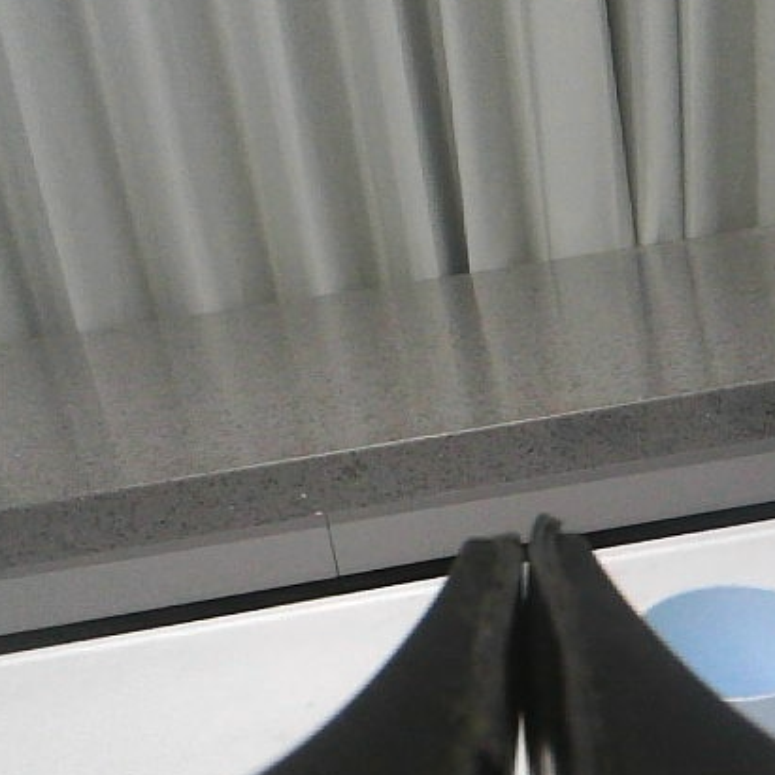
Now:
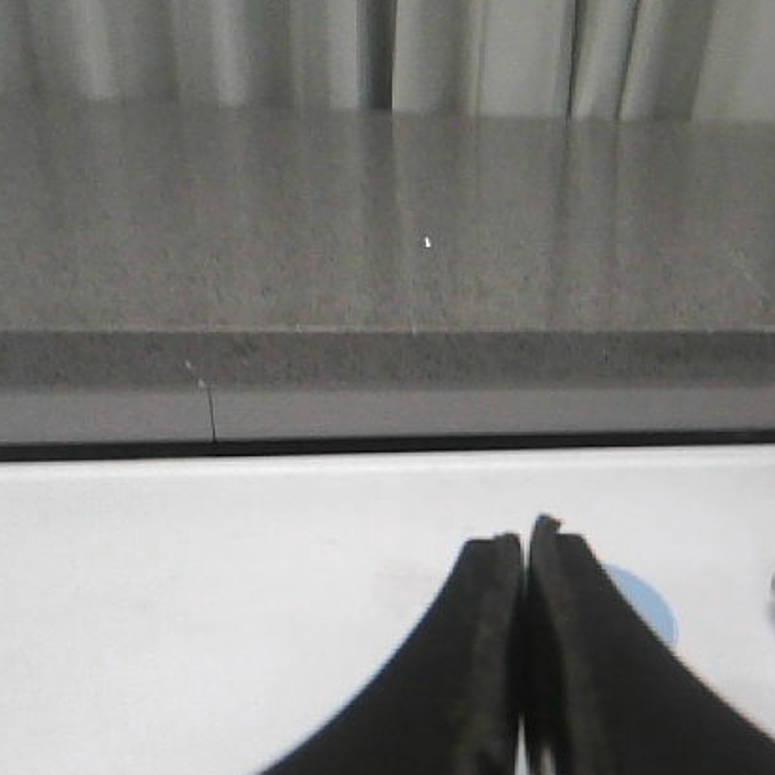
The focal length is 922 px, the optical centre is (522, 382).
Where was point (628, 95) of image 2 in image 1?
[691, 213]
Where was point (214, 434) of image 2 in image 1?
[336, 568]
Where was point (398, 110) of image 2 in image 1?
[476, 270]
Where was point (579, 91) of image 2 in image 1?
[643, 224]
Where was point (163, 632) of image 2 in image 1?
hidden
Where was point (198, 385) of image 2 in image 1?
[316, 516]
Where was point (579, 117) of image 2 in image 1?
[647, 243]
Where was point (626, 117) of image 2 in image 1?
[693, 234]
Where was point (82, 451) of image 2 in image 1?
[213, 604]
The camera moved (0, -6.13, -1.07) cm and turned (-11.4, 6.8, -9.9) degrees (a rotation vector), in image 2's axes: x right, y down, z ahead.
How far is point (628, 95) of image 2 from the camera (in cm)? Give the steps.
In image 1: (691, 213)
Lens distortion: small
With the camera's turn undone = (691, 213) rotated by (11.4, -6.8, 9.9) degrees = (630, 43)
Disparity in y = 43 - 95 = -52 px
Pixels from centre = 43 - 382 = -339 px
Depth = (focal length · move down - pixels from centre · move ahead) / disparity = (922 · (-6.13) - (-339) · (-1.07)) / (-52) = (-5651.86 - 362.73) / (-52) = -6014.59 / (-52) = 115.7 cm
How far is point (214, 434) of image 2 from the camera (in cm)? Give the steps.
In image 1: (336, 568)
Lens distortion: small
With the camera's turn undone = (336, 568) rotated by (11.4, -6.8, 9.9) degrees = (209, 341)
Disparity in y = 341 - 434 = -93 px
Pixels from centre = 341 - 382 = -41 px
Depth = (focal length · move down - pixels from centre · move ahead) / disparity = (922 · (-6.13) - (-41) · (-1.07)) / (-93) = (-5651.86 - 43.87) / (-93) = -5695.73 / (-93) = 61.2 cm
